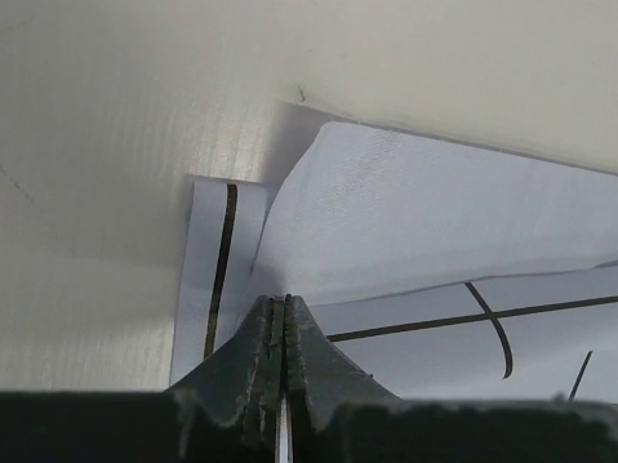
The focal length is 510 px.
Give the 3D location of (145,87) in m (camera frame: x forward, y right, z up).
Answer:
(0.127, -0.042, 0.037)

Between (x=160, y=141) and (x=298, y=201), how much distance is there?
0.044 m

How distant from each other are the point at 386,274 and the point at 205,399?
0.359 feet

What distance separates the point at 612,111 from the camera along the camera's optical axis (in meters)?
0.190

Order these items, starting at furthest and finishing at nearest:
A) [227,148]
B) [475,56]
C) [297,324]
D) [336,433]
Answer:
[475,56] > [227,148] > [297,324] > [336,433]

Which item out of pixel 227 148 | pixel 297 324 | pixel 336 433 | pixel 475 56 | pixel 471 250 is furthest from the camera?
pixel 471 250

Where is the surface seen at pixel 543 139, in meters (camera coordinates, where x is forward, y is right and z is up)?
(0.182, 0.082, 0.032)

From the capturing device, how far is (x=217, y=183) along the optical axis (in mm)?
141

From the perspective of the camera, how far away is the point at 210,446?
39mm

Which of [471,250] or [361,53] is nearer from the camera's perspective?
[361,53]

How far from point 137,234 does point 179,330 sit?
3.3 centimetres

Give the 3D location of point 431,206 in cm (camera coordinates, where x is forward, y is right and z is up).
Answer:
(17.1, 4.0, 0.8)

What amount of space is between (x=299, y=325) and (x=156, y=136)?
0.063m

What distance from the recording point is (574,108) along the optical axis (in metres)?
0.182

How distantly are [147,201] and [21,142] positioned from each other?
0.111 ft

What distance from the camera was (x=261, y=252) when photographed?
0.153 metres

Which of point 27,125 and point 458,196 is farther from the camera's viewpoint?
point 458,196

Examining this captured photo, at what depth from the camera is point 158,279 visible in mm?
144

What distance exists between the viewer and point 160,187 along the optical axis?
0.136 m

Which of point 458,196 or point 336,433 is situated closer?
point 336,433

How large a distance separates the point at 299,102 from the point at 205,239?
0.155 feet

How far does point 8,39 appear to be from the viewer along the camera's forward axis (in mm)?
112

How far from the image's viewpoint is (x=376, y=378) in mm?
164
